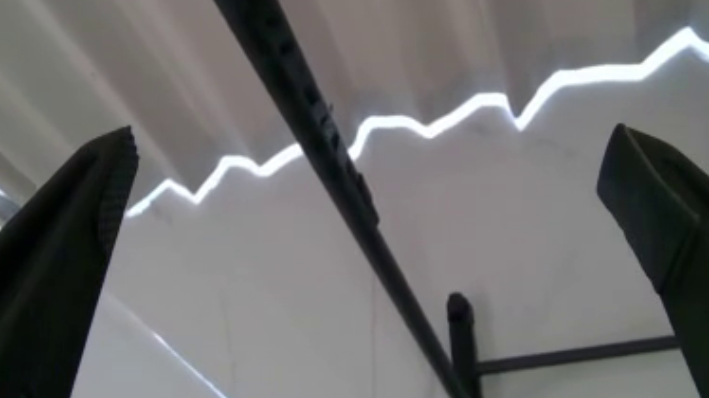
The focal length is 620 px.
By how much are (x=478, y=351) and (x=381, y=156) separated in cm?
46.9

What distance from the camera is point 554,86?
4.046 ft

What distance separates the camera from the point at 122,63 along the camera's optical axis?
122.4cm

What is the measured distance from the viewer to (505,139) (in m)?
1.196

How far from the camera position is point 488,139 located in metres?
1.210

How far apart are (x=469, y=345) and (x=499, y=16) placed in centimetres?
63.5

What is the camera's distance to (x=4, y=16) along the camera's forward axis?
1119 millimetres

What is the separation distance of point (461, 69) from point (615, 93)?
30.1cm

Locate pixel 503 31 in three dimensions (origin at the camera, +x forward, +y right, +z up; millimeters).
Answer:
(1214, 290, 331)

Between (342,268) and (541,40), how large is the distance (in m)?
0.612

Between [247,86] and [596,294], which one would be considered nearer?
[596,294]

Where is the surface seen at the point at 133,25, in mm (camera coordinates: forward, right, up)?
(1173, -438, 342)

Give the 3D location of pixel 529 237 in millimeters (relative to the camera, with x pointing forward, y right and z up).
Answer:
(1050, 289, -64)

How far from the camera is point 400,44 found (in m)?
1.239

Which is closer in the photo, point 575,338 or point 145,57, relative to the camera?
point 575,338

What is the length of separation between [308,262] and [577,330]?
18.79 inches

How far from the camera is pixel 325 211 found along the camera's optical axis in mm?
1220

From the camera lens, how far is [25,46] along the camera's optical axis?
117.0cm

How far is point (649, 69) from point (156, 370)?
42.66 inches

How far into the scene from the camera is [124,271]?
1.297 metres

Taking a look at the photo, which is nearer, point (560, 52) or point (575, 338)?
point (575, 338)
